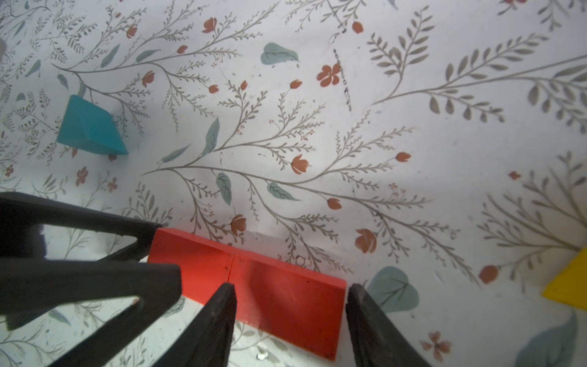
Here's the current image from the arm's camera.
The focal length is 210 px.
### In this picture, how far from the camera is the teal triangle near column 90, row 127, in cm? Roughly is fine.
17 cm.

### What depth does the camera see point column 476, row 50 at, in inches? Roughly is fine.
5 in or so.

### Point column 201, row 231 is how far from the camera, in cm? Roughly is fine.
14 cm.

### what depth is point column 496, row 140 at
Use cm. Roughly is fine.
It's 10 cm away.

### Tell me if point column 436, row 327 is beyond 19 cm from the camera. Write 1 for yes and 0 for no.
0

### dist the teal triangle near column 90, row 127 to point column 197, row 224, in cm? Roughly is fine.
Roughly 12 cm in a straight line.

